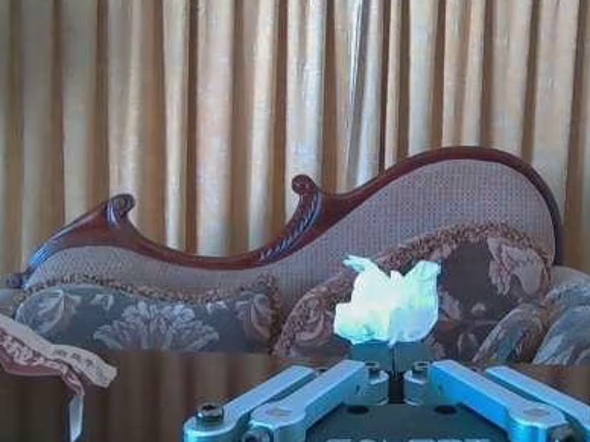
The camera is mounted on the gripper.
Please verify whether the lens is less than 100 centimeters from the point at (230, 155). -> No.
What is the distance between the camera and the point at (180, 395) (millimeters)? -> About 551 millimeters.
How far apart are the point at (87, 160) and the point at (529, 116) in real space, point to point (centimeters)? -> About 177.3 centimeters.
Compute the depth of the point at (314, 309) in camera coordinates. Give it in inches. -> About 61.5 inches.
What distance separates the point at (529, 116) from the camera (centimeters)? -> About 229.3 centimeters.
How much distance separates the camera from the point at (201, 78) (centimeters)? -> About 235.6 centimeters.
